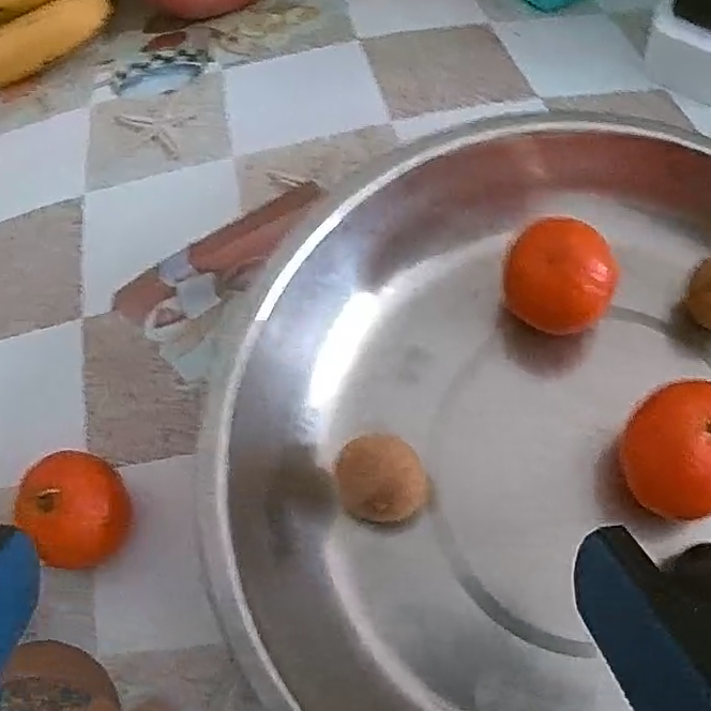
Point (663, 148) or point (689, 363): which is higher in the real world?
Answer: point (663, 148)
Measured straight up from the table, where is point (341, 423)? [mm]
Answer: 0
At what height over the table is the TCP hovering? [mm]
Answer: 62
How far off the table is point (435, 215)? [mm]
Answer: 15
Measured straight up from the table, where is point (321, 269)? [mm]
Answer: 24
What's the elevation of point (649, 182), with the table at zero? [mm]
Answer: 18
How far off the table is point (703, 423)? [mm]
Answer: 34
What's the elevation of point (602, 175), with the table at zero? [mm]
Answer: 18
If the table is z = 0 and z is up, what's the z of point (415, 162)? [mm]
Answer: 32
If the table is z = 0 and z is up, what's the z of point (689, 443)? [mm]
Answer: 33
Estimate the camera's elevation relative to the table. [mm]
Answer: 192
